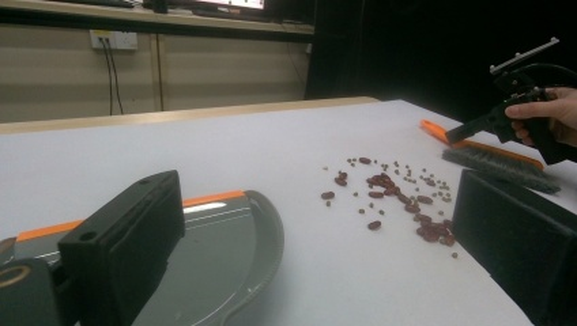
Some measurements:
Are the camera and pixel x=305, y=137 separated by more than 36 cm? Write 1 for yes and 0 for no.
1
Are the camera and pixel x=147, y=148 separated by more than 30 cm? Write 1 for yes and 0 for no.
1
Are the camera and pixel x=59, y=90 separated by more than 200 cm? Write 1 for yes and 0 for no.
0
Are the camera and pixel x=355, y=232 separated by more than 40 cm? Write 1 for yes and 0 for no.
0
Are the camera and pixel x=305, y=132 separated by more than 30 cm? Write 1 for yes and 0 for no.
1
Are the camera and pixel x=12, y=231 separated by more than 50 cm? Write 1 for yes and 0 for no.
0
